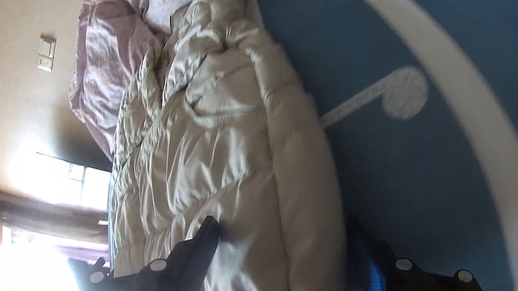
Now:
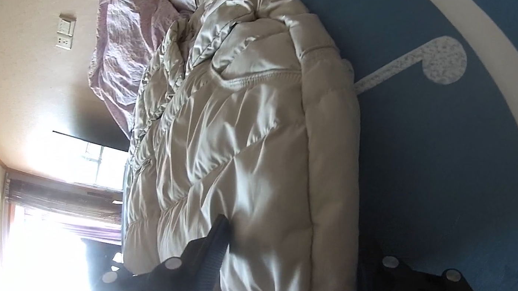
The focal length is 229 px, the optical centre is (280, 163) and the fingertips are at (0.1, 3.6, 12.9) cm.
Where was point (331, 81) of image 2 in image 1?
[294, 123]
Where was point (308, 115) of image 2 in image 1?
[275, 159]
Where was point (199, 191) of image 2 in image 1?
[182, 224]
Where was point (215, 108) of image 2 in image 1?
[191, 145]
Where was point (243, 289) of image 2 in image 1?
out of view
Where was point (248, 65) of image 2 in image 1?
[218, 103]
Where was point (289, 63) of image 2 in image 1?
[256, 104]
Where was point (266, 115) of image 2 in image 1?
[237, 159]
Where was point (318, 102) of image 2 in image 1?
[284, 145]
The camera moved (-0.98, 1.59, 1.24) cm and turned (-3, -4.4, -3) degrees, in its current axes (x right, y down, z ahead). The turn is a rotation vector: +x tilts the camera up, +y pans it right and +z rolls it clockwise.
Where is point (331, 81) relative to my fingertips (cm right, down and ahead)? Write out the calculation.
Match in image 1: (294, 123)
Lens distortion: too large to triangulate
Depth: about 11.3 cm
Right of the camera: about 2.7 cm
Down from the camera: about -4.3 cm
Offset = (right, down, depth) - fingertips = (2.7, -4.3, 11.3) - (0.1, 3.6, 12.9) = (2.6, -7.9, -1.6) cm
Is that point where the fingertips would close? no
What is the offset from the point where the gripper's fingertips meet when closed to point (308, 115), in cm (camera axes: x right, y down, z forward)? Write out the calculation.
Match in image 1: (275, 159)
Lens distortion: small
Corrected for the turn = (275, 159) rotated by (3, 4.4, 3) degrees = (293, 147)
Parallax in y = 147 - 115 = 32 px
Pixels from centre = 147 - 163 = -16 px
Depth = (focal length * move down - pixels from centre * move ahead) / parallax = (229 * 1.59 - (-16) * 1.24) / 32 = (364.11 - (-19.84)) / 32 = 383.95 / 32 = 12.0 cm
Right of the camera = (x - centre x) * depth / focal length = (308 - 280) * 12.0 / 229 = 1.5 cm
Down from the camera = (y - centre y) * depth / focal length = (115 - 163) * 12.0 / 229 = -2.5 cm
Offset = (right, down, depth) - fingertips = (1.5, -2.5, 12.0) - (0.1, 3.6, 12.9) = (1.4, -6.1, -0.9) cm
Is that point where the fingertips would close? no
